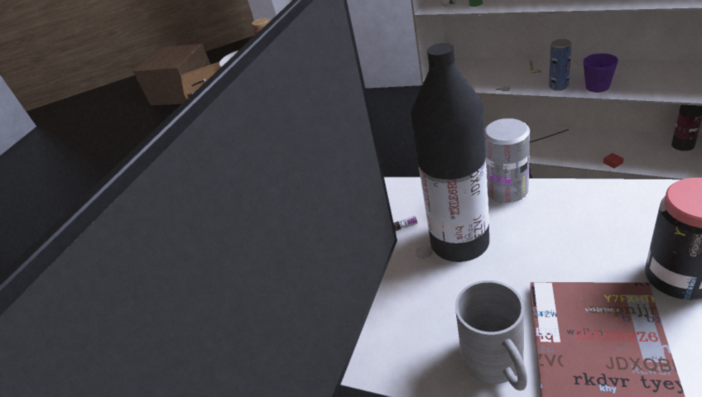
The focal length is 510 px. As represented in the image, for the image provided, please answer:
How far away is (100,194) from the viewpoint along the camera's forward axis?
24.6 centimetres

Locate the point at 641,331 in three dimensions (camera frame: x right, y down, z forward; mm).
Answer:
(337, 154, 591)

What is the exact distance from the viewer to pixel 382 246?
24.84 inches

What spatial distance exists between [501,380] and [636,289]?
21.0 centimetres

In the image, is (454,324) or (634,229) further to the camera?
(634,229)

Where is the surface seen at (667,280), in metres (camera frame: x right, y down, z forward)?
(0.381, 0.099, 0.614)

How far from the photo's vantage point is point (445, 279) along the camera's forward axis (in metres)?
0.722

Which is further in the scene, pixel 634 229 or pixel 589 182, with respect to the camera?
pixel 589 182

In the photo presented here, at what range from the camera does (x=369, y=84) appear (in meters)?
2.703

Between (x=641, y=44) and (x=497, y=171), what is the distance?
0.981 meters

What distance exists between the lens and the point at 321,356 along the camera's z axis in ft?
1.616

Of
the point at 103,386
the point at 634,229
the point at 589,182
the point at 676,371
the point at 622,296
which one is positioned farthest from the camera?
the point at 589,182

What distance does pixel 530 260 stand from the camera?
28.23 inches

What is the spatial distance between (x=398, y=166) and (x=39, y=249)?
1.960 metres

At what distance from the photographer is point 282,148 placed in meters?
0.397

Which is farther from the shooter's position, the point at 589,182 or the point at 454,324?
the point at 589,182

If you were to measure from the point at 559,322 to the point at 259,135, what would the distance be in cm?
45.3

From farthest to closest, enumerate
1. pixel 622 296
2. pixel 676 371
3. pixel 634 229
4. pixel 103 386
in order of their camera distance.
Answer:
pixel 634 229 > pixel 622 296 > pixel 676 371 > pixel 103 386

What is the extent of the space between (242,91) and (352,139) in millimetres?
192

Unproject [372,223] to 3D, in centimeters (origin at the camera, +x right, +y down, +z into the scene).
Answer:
(2.4, 2.9, 59.2)

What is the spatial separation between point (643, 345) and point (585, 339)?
0.060 m

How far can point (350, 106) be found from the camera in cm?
51.0

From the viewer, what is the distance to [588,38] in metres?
1.496
